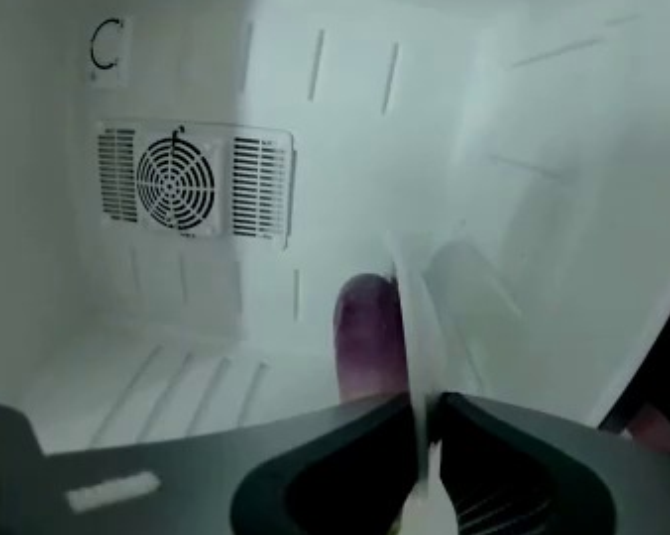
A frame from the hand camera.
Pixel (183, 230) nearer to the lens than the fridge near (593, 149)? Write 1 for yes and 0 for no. 0
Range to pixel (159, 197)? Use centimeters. 27.9 cm
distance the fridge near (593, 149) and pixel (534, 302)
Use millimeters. 75 mm
